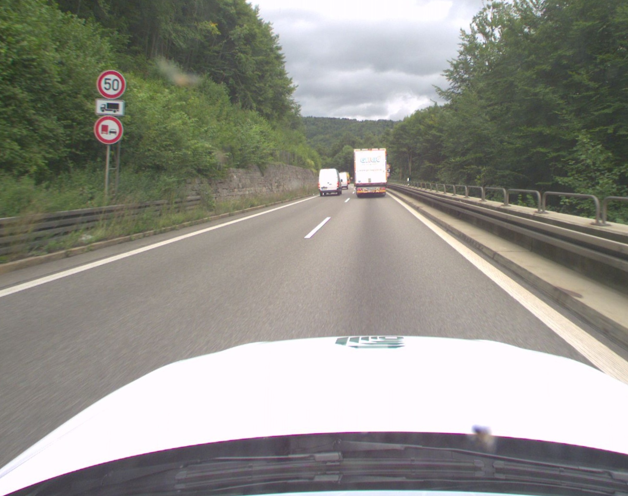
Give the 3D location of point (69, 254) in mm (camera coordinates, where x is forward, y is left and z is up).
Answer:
(9426, 4924, -56)

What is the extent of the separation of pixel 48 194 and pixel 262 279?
20.0 feet

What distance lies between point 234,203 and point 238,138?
792 cm

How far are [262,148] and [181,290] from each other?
25581 millimetres

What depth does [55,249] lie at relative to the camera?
30.4 feet

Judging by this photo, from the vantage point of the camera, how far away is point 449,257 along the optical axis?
309 inches

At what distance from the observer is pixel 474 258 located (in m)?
7.71

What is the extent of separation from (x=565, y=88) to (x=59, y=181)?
2167 cm

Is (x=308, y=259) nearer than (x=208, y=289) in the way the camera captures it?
No

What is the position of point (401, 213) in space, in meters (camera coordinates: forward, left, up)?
(17.93, -3.92, 1.49)

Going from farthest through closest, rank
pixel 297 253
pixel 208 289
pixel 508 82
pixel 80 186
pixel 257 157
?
pixel 257 157 > pixel 508 82 > pixel 80 186 > pixel 297 253 > pixel 208 289

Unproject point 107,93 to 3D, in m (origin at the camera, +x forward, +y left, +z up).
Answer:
(11.31, 5.39, 4.08)

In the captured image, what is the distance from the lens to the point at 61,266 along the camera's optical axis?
8499mm

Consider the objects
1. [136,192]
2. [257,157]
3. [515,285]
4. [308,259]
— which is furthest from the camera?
[257,157]

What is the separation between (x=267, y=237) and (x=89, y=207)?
14.5ft

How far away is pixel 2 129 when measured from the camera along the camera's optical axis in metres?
10.0

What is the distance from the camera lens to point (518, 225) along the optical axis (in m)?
7.82

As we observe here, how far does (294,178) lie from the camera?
43141 mm

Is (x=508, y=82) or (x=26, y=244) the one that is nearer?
(x=26, y=244)

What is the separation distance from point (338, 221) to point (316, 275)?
8474 mm

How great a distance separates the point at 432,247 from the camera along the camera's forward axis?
29.5ft

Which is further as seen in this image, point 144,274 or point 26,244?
point 26,244

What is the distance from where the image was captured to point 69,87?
14571mm
